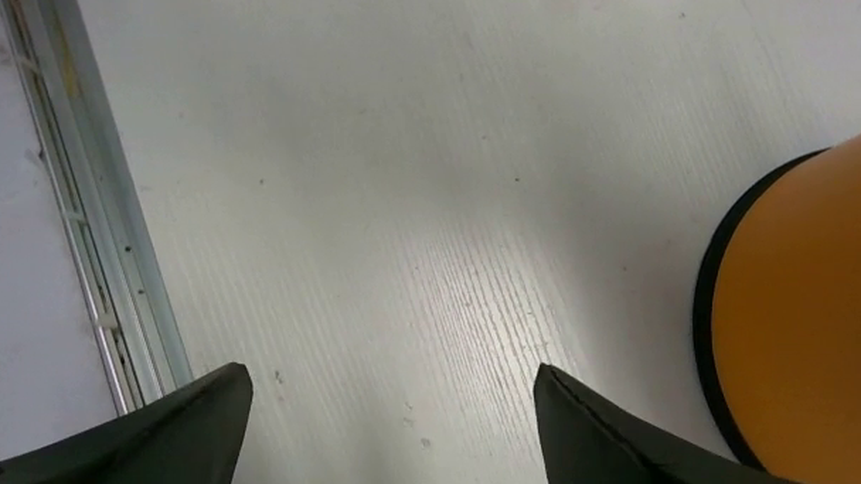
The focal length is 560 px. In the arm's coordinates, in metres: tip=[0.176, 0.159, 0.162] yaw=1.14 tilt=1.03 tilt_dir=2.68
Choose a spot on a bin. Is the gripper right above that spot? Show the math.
Bin: at (797, 324)
Where the gripper would land: (389, 388)
Offset right in the image: about 0.173 m
Offset up in the image: about 0.027 m
Image right, in the arm's axes = (cos(yaw), sin(yaw)) = (cos(1.14), sin(1.14)) = (0.418, 0.909)
Image up, in the arm's axes = (-sin(yaw), cos(yaw)) = (-0.909, 0.418)
Move = offset right * image right + offset up * image up = 0.173 * (0.418, 0.909) + 0.027 * (-0.909, 0.418) = (0.048, 0.169) m
New position = tip + move = (0.176, 0.159) + (0.048, 0.169) = (0.224, 0.328) m
Distance to move = sqrt(0.048^2 + 0.169^2) = 0.176 m
Lined up (within 0.02 m)? 0.176 >= 0.02, so no
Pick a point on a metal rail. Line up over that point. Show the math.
Metal rail: at (97, 252)
Where the gripper would land: (389, 388)
Offset right in the image: about -0.160 m
Offset up in the image: about 0.072 m
Image right, in the arm's axes = (cos(yaw), sin(yaw)) = (cos(1.14), sin(1.14)) = (0.418, 0.909)
Image up, in the arm's axes = (-sin(yaw), cos(yaw)) = (-0.909, 0.418)
Move = offset right * image right + offset up * image up = -0.160 * (0.418, 0.909) + 0.072 * (-0.909, 0.418) = (-0.132, -0.115) m
New position = tip + move = (0.176, 0.159) + (-0.132, -0.115) = (0.044, 0.044) m
Distance to move = sqrt((-0.132)^2 + (-0.115)^2) = 0.175 m
Lined up to begin with (within 0.02 m)? 0.175 >= 0.02, so no
